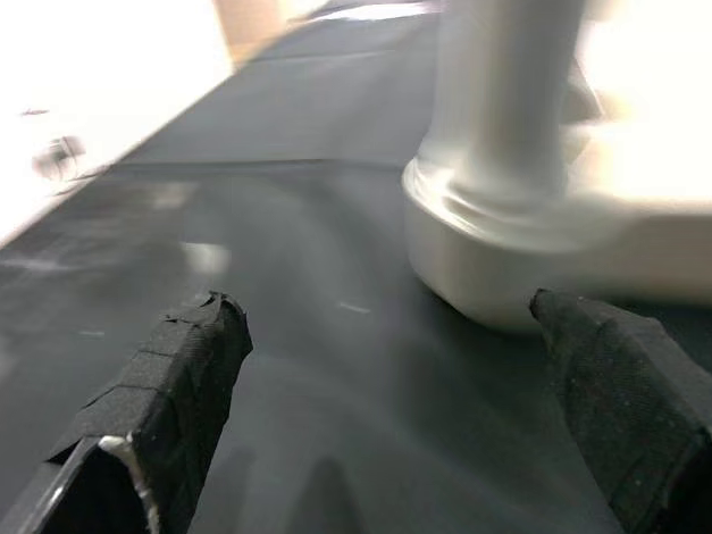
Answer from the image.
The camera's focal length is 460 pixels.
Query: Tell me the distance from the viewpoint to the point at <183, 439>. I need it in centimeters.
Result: 7.2cm, roughly.
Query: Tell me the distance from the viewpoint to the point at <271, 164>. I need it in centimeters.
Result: 32.5cm, roughly.
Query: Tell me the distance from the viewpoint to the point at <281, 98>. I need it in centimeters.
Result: 42.5cm, roughly.
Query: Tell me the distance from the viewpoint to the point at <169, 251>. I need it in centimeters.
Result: 25.8cm, roughly.
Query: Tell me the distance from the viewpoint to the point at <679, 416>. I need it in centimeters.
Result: 6.2cm, roughly.
